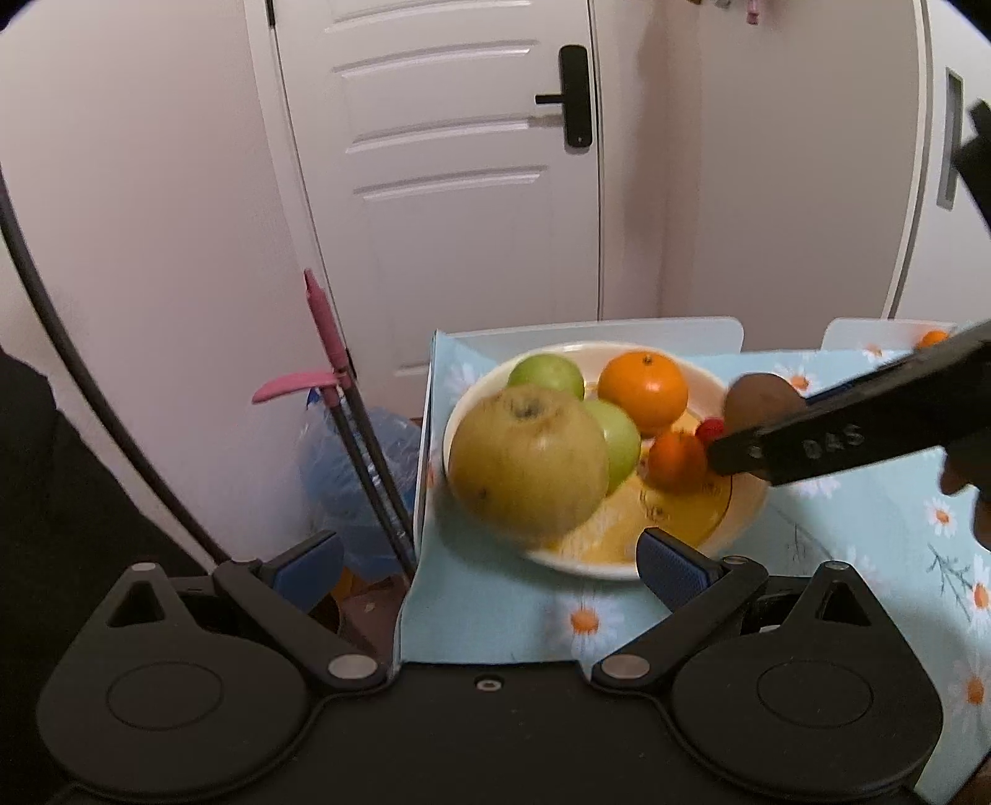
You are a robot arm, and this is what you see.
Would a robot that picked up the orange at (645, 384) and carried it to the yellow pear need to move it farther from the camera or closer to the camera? Closer.
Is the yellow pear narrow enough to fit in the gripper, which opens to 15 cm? Yes.
